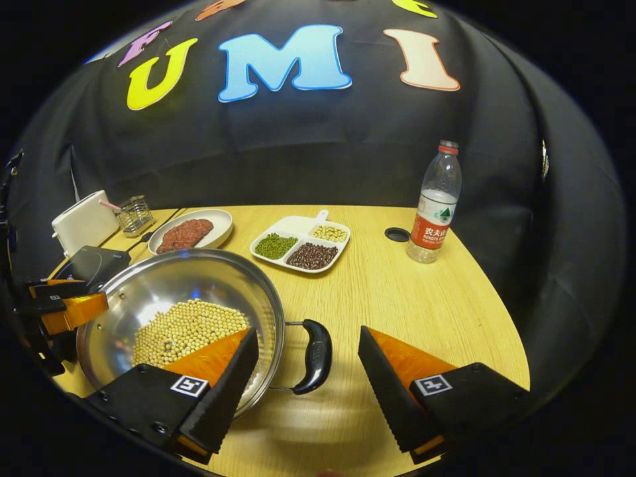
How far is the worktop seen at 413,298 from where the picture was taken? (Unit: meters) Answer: 0.271 meters.
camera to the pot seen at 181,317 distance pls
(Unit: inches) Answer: 9.0 inches.
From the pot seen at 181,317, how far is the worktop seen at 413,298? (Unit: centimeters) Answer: 32.5 centimeters.
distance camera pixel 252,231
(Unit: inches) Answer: 17.9 inches.
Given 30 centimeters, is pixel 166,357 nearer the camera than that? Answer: Yes.
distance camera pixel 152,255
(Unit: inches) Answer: 14.4 inches.
